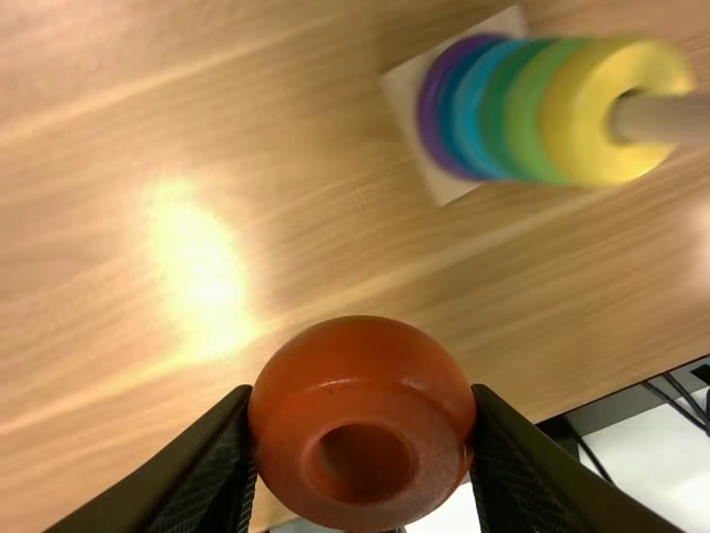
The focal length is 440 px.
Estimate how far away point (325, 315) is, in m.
0.302
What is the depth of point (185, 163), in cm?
25.1
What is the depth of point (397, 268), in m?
0.299
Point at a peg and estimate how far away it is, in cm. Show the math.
Position in the image: (666, 117)
Endpoints: (658, 143), (660, 96)
Size in the image = sqrt((660 - 658)**2 + (143 - 96)**2) = 47 px
Physical size ~ 1.4 cm
Distance = focal length * physical size / size in the image = 440 * 1.4 / 47 = 13.1 cm
